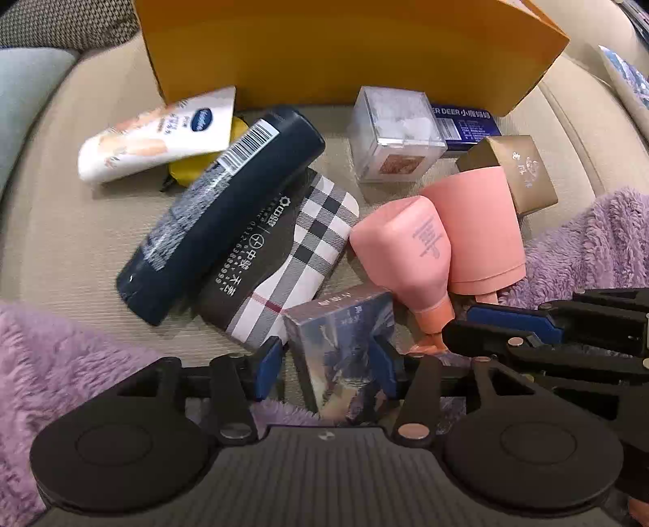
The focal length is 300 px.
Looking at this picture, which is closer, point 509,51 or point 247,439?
point 247,439

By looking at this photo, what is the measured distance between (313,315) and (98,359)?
123 millimetres

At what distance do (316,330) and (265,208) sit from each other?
0.061 meters

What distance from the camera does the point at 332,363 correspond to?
0.128 meters

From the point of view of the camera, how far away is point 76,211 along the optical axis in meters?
0.145

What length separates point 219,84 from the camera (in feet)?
0.457

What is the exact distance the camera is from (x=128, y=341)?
5.33 inches

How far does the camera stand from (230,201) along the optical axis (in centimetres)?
11.7

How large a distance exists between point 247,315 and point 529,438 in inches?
4.66

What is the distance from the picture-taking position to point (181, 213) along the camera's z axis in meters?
0.113

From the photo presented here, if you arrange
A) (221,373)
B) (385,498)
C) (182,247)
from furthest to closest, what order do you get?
(182,247) > (221,373) > (385,498)

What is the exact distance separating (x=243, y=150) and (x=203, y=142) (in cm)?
3.7

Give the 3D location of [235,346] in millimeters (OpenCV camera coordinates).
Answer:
(-44, 36, 145)

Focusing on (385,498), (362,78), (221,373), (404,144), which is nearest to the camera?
(385,498)

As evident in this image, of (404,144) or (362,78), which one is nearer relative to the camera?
(404,144)

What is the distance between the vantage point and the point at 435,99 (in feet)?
0.590

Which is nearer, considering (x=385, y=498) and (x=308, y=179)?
(x=385, y=498)

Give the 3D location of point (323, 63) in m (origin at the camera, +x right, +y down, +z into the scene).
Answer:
(-0.001, -0.116, 0.140)

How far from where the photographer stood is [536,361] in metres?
0.090

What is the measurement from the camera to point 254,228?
138 mm

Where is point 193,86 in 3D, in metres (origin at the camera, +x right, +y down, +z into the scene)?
(-0.072, -0.102, 0.134)

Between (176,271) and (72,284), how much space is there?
90 millimetres

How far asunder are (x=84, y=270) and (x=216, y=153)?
104mm
